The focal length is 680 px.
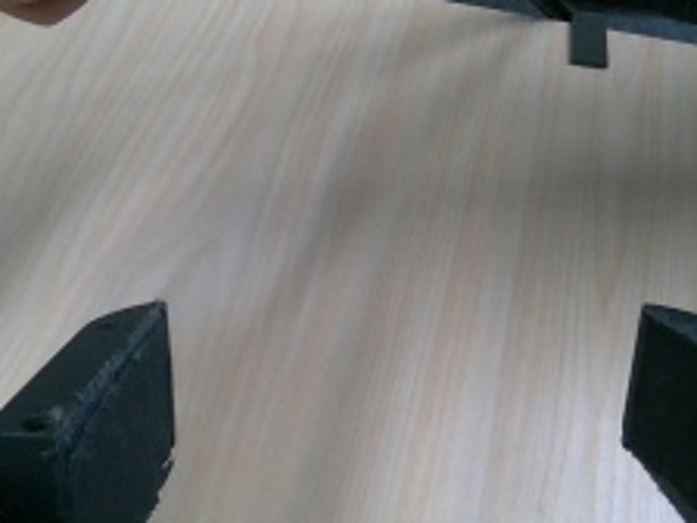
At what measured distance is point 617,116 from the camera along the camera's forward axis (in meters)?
0.363

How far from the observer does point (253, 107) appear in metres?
0.359

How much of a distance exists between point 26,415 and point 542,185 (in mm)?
296

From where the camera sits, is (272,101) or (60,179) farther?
(272,101)

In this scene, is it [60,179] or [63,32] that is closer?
[60,179]

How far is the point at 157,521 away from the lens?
0.745 feet

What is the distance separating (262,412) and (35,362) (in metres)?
0.093

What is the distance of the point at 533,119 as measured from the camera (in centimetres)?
35.9

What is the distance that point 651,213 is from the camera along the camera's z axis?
323mm

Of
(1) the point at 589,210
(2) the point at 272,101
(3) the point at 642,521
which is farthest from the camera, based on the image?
(2) the point at 272,101

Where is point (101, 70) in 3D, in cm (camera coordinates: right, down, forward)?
(-13.5, -10.4, 37.4)

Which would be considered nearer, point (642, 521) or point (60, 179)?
point (642, 521)

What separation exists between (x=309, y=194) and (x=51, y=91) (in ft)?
0.511

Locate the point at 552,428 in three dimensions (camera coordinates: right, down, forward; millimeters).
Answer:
(78, 64, 254)

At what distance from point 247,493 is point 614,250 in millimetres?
194

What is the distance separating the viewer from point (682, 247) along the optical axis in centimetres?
31.0

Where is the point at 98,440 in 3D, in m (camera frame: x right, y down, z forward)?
(-0.028, 0.020, 0.073)

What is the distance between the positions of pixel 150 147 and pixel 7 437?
291mm

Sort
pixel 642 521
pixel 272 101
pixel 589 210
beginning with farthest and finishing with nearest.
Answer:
pixel 272 101 → pixel 589 210 → pixel 642 521

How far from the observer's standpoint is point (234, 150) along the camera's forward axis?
0.340 metres

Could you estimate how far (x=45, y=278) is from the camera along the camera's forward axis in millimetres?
288

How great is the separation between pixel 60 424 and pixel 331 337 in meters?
0.209

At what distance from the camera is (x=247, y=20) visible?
40.4cm
